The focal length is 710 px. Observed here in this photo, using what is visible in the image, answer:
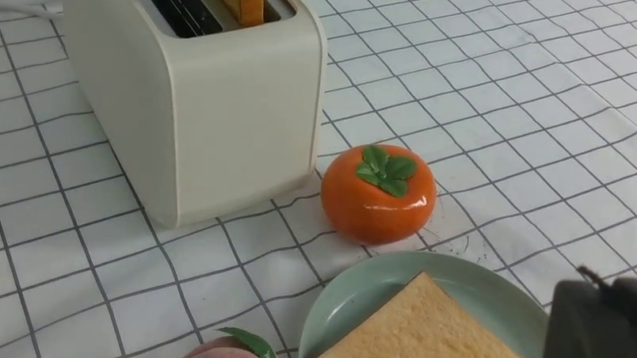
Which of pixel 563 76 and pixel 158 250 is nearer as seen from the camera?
pixel 158 250

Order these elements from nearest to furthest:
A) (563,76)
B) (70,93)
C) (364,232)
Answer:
(364,232) < (70,93) < (563,76)

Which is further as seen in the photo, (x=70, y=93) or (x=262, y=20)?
(x=70, y=93)

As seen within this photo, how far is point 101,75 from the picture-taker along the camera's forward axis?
53.2cm

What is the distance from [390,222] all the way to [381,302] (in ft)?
0.185

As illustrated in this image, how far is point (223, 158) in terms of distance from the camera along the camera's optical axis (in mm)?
478

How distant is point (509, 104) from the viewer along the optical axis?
0.703 meters

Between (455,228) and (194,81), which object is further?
(455,228)

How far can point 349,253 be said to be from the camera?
539 mm

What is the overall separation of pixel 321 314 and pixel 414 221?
0.314 feet

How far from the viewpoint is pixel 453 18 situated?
0.806m

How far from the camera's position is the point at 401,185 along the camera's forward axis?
519 mm

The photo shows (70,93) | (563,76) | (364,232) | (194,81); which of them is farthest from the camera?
(563,76)

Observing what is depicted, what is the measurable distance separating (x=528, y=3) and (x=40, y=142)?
57.7 centimetres

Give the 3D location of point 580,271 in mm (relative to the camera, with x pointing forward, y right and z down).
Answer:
(551, 200, 70)

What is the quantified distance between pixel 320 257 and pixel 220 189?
0.094 m

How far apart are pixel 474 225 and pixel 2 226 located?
1.179 ft

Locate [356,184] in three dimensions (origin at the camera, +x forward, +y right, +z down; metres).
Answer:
(0.514, 0.028, 0.004)

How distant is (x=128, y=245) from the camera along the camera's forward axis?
52.2 cm

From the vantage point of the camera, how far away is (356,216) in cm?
51.1

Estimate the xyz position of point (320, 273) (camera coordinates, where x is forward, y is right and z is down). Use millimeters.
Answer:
(524, 1, 69)

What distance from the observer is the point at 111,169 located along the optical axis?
0.572 meters

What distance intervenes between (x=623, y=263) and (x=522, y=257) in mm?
83
